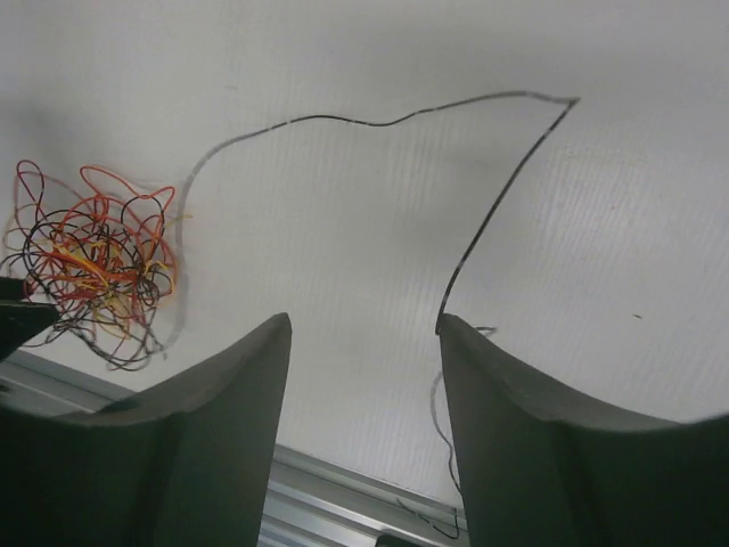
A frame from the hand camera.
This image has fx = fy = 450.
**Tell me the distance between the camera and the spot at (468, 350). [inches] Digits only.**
4.4

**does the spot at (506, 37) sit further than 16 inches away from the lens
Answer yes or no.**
no

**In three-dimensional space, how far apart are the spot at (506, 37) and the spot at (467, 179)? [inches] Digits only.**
3.3

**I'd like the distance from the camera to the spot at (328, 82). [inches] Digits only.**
11.5

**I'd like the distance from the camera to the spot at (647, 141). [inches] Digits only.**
10.2

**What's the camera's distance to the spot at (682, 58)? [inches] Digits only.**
9.7

